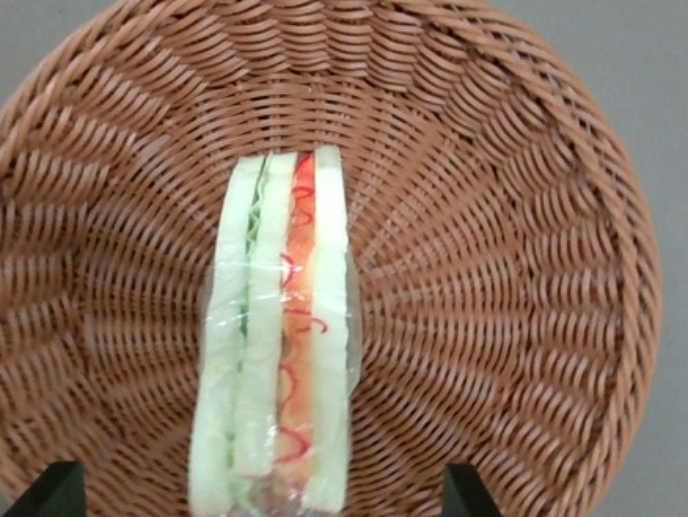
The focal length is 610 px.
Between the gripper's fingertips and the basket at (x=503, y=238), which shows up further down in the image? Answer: In the image, the gripper's fingertips appear further down.
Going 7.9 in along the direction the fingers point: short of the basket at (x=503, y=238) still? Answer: no
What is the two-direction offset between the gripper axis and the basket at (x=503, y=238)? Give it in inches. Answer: Move 4.0 in right and 2.0 in up.
